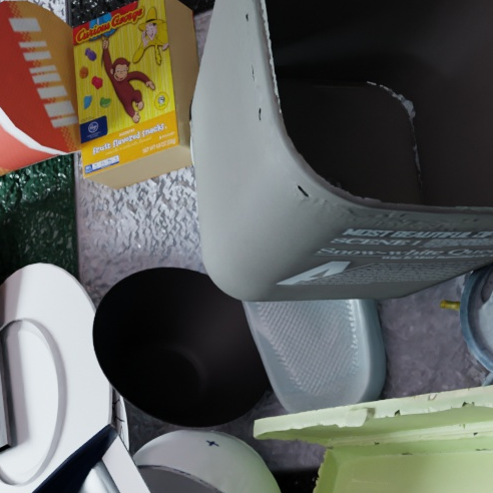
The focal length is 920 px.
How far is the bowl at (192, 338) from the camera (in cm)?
62.7
